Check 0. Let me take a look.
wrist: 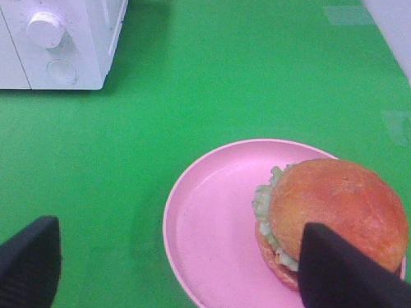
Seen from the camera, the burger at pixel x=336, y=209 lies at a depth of 29 centimetres.
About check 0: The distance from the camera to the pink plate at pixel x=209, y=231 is 39 centimetres.
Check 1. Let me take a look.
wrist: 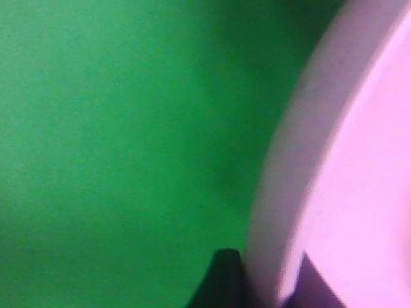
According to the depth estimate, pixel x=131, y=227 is 22 centimetres from the camera.
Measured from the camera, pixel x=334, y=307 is 9 centimetres away.
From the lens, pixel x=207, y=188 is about 23 centimetres away.
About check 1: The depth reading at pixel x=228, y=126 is 23 centimetres.
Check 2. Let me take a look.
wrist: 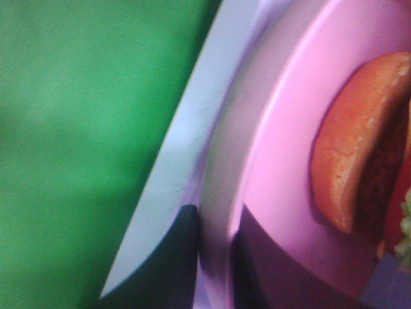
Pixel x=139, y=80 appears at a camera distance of 17 centimetres.
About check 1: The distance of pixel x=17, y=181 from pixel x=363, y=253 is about 12 centimetres.
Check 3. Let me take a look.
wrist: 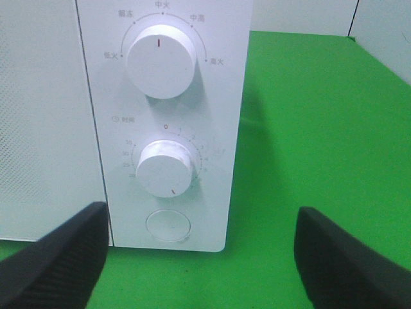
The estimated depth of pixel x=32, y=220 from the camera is 26 centimetres.
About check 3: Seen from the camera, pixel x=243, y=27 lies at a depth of 17 centimetres.
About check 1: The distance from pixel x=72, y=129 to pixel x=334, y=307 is 13 centimetres.
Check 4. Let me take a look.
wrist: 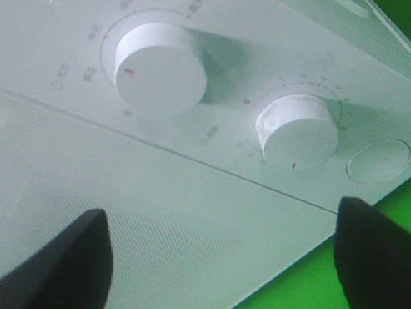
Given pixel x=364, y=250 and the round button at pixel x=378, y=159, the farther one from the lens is the round button at pixel x=378, y=159.
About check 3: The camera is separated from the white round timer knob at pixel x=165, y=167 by 20 centimetres.
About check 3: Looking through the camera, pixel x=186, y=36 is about 17 centimetres away.
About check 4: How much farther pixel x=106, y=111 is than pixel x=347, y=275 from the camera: 9 centimetres.
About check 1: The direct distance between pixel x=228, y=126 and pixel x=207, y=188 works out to 3 centimetres.
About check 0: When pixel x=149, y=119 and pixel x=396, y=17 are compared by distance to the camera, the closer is pixel x=149, y=119.
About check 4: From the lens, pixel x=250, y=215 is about 25 centimetres away.
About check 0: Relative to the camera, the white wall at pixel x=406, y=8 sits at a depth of 57 centimetres.
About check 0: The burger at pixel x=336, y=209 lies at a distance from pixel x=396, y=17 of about 42 centimetres.
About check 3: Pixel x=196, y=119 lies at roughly 20 centimetres from the camera.
